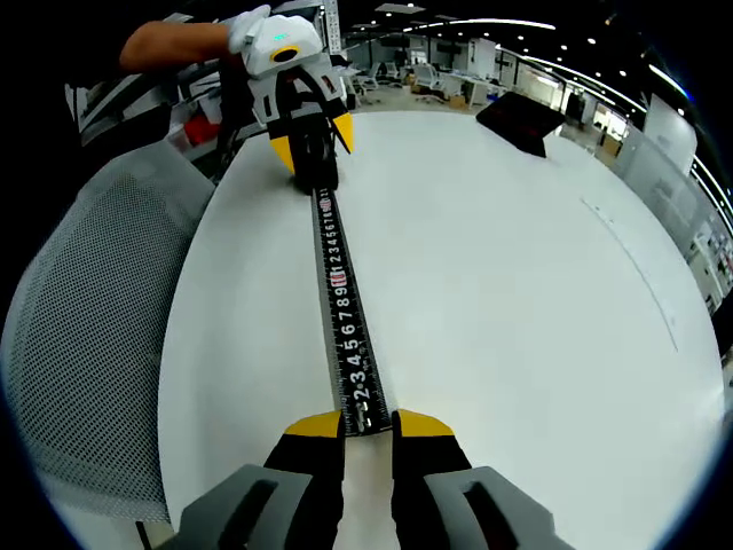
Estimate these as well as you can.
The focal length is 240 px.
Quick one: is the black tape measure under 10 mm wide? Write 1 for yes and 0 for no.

0

